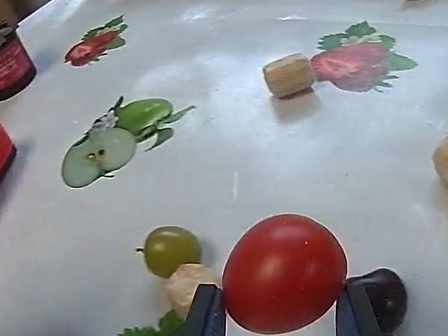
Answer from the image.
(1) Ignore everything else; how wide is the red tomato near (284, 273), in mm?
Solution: 31 mm
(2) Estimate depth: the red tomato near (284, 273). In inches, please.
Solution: 4.3 in
